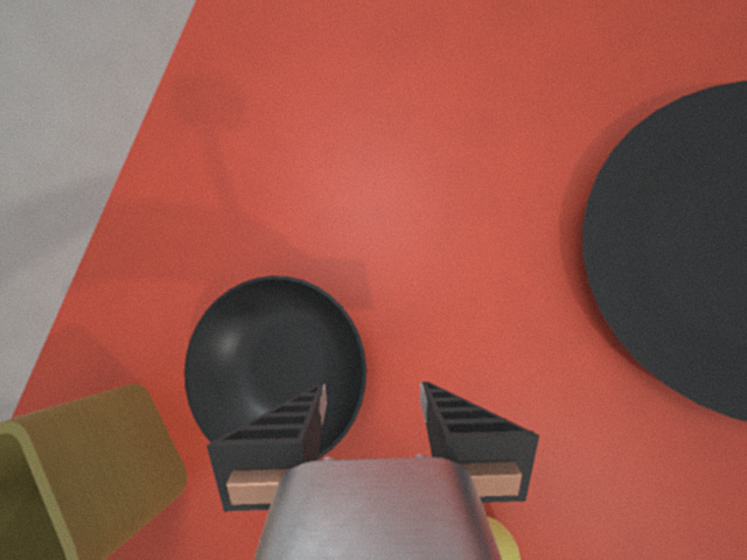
the bin @ (84, 476) side relative to gripper (left/right):
Left.
wrist-cam fingertip alignment to the surface at (656, 331):
8.6 inches right / 0.2 inches up.
pre-approach end effector alignment for the surface at (376, 49):
0.3 inches right / 9.5 inches up.
jaw tip to the bowl @ (273, 357) distance:
5.1 inches.
TCP correction for the surface at (515, 155):
5.1 inches right / 5.5 inches up.
